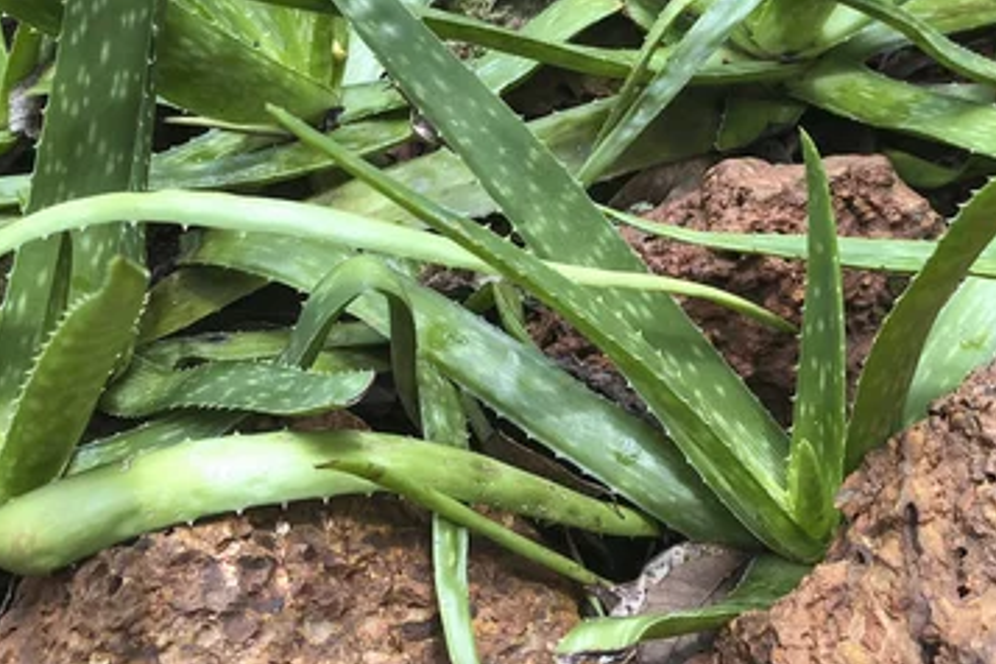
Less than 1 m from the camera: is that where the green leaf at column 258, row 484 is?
yes
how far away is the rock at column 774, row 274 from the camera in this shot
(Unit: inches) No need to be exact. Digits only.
28
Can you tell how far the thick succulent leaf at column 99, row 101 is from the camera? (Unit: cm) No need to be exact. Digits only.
68
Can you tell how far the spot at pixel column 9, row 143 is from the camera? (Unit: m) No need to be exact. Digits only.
0.85
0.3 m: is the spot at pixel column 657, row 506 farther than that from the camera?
yes
